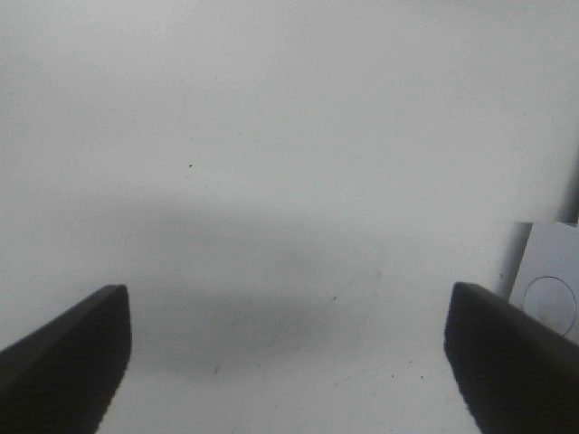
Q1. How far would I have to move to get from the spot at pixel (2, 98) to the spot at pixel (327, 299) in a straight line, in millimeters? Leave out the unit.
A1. 206

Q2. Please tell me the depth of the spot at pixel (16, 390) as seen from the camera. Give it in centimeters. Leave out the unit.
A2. 7.2

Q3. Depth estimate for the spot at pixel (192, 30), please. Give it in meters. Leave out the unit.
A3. 0.230

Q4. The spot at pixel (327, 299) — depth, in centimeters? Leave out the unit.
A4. 28.3

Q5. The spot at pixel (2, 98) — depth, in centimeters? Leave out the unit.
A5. 21.5

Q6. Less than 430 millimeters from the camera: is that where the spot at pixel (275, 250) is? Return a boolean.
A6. True

